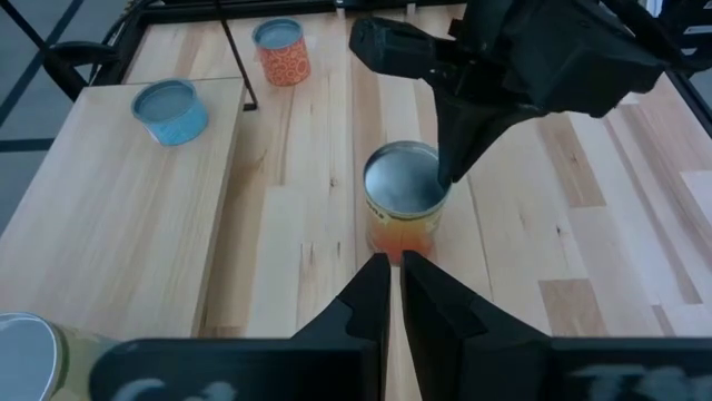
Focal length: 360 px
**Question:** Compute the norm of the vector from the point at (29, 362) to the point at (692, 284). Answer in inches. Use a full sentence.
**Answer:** As the crow flies, the point at (29, 362) to the point at (692, 284) is 19.1 in.

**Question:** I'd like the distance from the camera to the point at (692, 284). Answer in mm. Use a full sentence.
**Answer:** Relative to the camera, the point at (692, 284) sits at a depth of 318 mm.

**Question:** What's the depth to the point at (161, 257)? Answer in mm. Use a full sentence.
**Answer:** The estimated depth of the point at (161, 257) from the camera is 309 mm.

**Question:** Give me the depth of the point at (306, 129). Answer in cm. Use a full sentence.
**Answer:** Along the camera's viewing axis, the point at (306, 129) is 43.9 cm out.

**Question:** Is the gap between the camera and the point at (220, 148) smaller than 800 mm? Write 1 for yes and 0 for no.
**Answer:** 1

